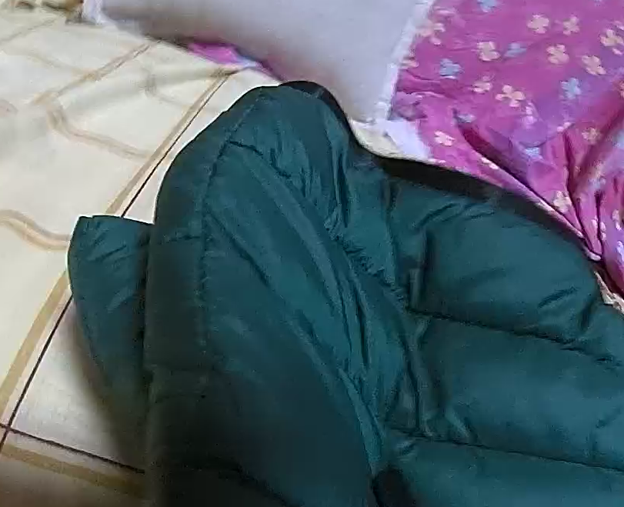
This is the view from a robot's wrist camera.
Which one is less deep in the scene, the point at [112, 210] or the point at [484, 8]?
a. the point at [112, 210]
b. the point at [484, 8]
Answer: a
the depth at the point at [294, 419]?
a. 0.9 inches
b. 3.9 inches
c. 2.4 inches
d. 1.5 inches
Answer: b
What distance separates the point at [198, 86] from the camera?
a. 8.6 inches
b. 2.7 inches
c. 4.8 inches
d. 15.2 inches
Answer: d
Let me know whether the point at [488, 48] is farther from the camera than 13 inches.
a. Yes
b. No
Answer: a
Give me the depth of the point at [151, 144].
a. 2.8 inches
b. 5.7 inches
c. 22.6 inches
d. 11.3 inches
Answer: d
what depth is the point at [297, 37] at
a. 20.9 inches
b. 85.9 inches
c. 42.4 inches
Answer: a
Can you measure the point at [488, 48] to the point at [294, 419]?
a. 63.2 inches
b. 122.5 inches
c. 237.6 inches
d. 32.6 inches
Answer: d
